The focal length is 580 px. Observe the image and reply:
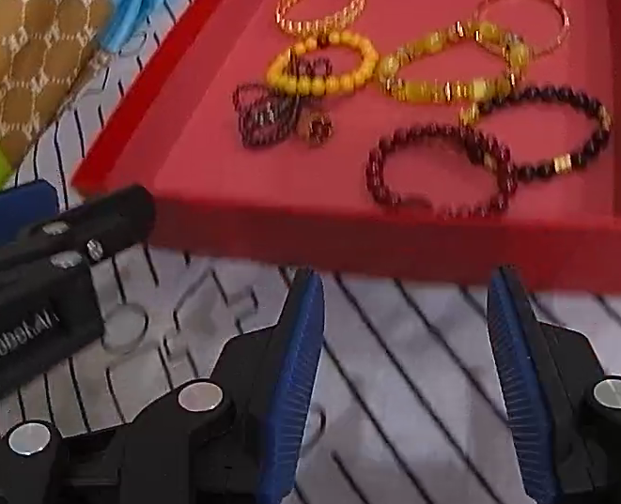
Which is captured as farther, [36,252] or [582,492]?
[36,252]

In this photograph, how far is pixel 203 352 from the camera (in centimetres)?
24.3

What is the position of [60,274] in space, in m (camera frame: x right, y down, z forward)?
(-0.053, 0.007, 0.117)

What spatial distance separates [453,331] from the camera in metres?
0.21

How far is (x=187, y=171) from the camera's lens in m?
0.30

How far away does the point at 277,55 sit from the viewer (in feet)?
1.10

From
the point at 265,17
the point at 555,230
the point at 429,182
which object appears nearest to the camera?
the point at 555,230

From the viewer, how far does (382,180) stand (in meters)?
0.26

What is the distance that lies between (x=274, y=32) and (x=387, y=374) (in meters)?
0.24

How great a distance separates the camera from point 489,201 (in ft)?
0.77

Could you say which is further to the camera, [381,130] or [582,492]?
[381,130]

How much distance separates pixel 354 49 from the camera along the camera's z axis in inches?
12.45

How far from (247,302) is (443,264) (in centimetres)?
8.8

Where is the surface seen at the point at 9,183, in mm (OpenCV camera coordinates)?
(-205, -37, 355)

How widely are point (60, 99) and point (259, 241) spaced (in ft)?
0.81

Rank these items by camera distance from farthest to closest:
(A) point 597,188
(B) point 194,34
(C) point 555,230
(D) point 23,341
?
1. (B) point 194,34
2. (A) point 597,188
3. (C) point 555,230
4. (D) point 23,341

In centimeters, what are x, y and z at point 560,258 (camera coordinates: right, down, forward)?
(8.2, 0.4, 18.0)

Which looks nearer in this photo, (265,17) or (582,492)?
(582,492)

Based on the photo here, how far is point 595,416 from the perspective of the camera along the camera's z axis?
0.07m

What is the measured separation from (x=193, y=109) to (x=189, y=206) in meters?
0.12

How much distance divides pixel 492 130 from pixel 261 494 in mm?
221

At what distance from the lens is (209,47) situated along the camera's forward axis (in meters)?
0.33

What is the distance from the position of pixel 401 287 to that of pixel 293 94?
124 millimetres
